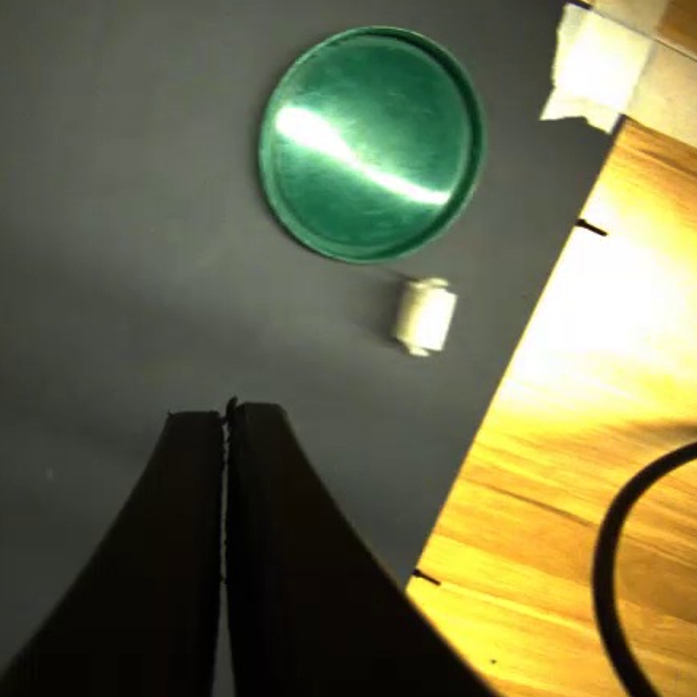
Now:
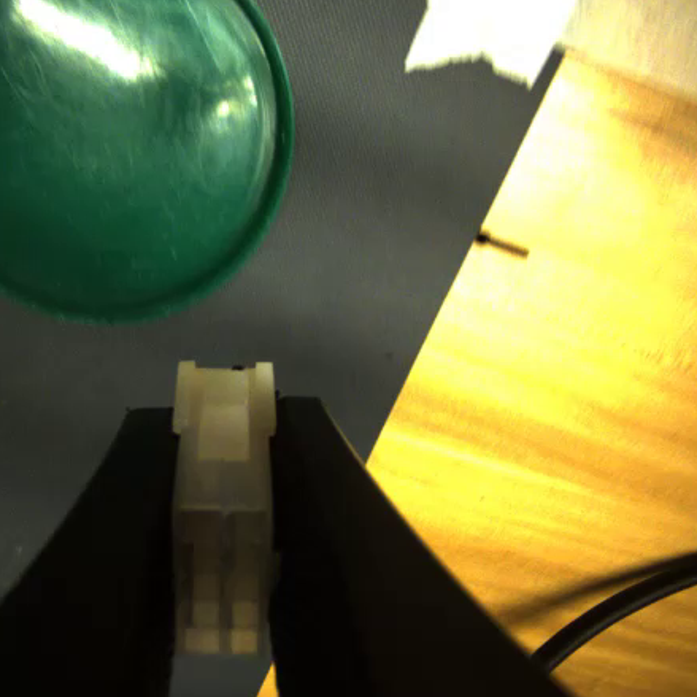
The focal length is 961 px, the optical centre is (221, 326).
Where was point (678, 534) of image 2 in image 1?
out of view
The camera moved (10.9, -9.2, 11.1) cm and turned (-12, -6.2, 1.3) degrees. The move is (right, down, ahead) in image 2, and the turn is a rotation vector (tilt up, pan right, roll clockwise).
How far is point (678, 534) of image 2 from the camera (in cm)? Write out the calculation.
In image 1: out of view, so can't triangulate
Depth by eye ~ 24.6 cm
